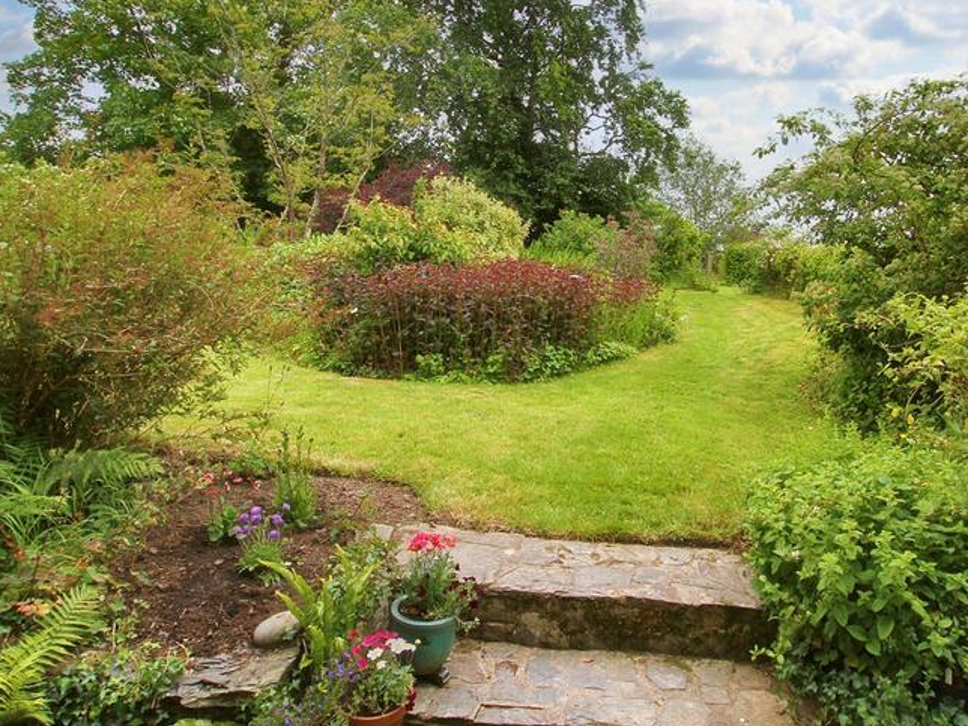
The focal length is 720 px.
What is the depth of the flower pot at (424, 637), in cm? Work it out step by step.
Edge pixels: (399, 595), (441, 678)
Physical span ≈ 35.6 cm
Apparent span = √((441 − 399)² + (678 − 595)²) = 93 px
Distance from the camera = focal length × physical span ÷ apparent span = 720 × 35.6 ÷ 93 = 275.6 cm
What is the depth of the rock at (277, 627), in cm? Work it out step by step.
Edge pixels: (251, 640), (298, 621)
Physical span ≈ 18.4 cm
Apparent span = √((298 − 251)² + (640 − 621)²) = 51 px
Distance from the camera = focal length × physical span ÷ apparent span = 720 × 18.4 ÷ 51 = 259.8 cm
